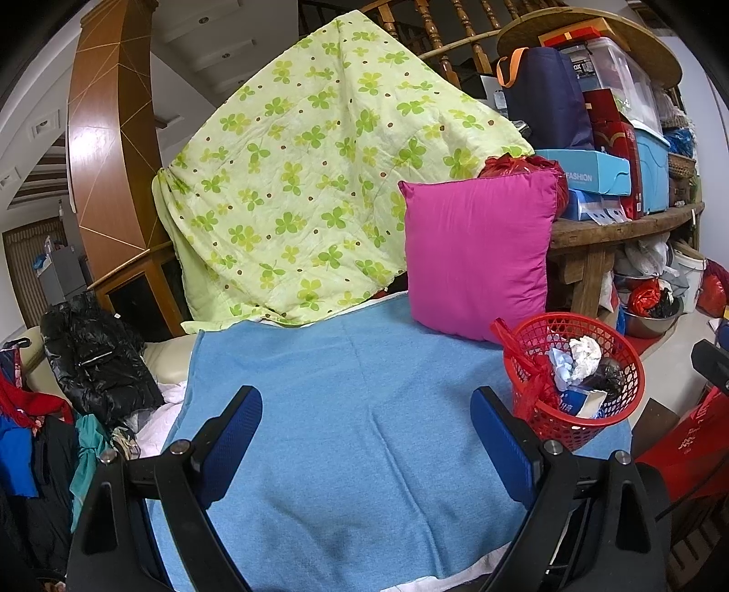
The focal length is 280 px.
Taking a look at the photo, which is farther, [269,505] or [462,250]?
[462,250]

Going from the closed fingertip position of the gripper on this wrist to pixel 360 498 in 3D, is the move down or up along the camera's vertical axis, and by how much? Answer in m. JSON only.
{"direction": "down", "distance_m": 0.239}

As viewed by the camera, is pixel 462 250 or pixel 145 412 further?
pixel 145 412

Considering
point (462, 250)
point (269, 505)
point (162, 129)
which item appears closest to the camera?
point (269, 505)

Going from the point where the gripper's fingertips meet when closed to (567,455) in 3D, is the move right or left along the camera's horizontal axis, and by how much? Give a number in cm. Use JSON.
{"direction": "right", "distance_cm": 6.4}

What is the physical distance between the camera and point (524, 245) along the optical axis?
17.36 inches

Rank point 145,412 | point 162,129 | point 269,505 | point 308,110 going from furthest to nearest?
1. point 162,129
2. point 308,110
3. point 145,412
4. point 269,505

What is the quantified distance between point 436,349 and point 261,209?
895 mm

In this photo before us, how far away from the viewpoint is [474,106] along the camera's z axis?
649 mm

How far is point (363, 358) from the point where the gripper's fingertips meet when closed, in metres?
0.552

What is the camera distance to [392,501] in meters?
0.331

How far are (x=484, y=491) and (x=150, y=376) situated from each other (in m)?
0.989

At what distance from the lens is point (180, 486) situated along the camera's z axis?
54mm

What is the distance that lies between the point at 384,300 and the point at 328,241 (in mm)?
356

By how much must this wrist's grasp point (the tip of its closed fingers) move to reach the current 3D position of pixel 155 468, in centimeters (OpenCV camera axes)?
(-6.5, 1.4, -7.2)

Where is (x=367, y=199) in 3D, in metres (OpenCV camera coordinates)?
(0.010, -0.424, 0.984)

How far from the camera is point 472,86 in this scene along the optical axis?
1.101 m

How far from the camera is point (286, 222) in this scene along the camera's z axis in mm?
1090

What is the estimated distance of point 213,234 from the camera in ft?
3.355

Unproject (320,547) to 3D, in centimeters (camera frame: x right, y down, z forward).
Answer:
(-6.1, 32.1, 27.8)

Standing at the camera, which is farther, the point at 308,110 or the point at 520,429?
the point at 308,110

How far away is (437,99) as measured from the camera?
0.697 m

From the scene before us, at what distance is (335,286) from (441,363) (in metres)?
0.591

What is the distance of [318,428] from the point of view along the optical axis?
1.644ft

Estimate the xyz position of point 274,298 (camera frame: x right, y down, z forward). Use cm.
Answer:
(-34.3, -5.6, 102.4)

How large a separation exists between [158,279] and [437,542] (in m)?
1.216

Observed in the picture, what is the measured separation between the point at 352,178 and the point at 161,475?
114.7 cm
